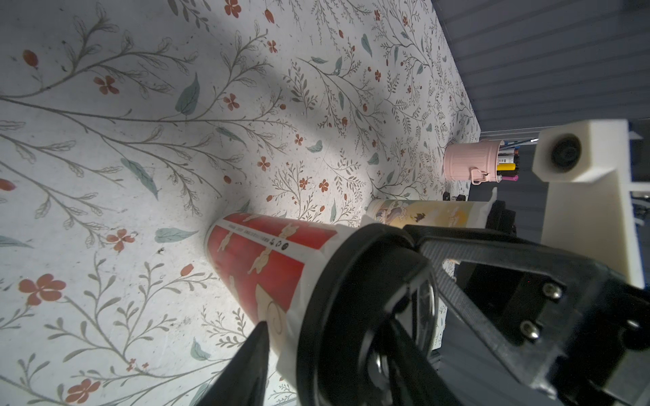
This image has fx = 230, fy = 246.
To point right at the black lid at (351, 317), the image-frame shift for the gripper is up.
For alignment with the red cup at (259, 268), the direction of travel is left.
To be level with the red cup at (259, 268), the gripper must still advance 3.5 cm.
